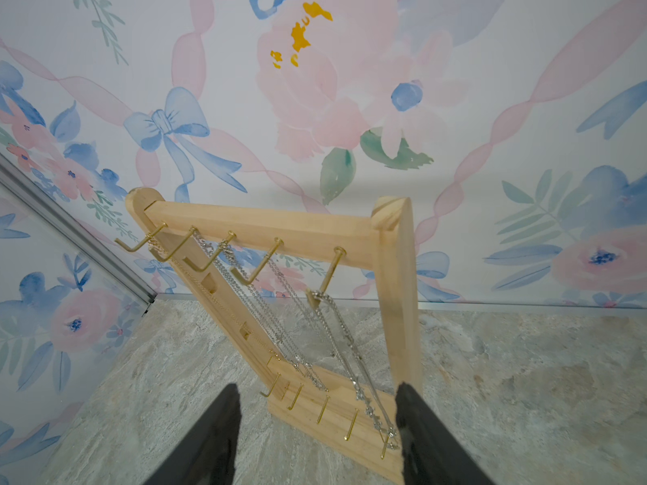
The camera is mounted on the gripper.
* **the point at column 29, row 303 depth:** 551 millimeters
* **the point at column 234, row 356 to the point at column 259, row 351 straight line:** 198 millimeters
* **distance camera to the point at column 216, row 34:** 290 millimeters
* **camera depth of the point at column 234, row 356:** 535 millimeters
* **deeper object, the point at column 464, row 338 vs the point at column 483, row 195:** the point at column 464, row 338
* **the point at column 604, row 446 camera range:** 309 millimeters
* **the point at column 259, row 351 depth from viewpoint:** 372 millimeters
